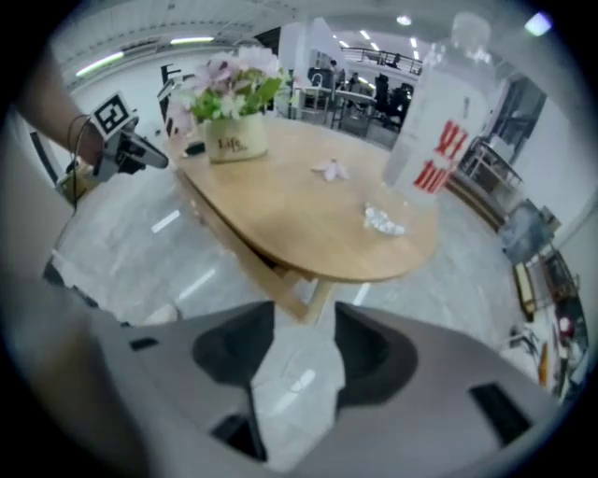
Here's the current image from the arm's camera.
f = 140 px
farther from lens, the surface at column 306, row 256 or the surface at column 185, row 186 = the surface at column 185, row 186
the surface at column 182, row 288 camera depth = 49.4 centimetres
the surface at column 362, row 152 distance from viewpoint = 32.1 centimetres
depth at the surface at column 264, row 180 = 19.9 centimetres
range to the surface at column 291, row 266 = 12.9 centimetres
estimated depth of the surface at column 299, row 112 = 291.5 centimetres
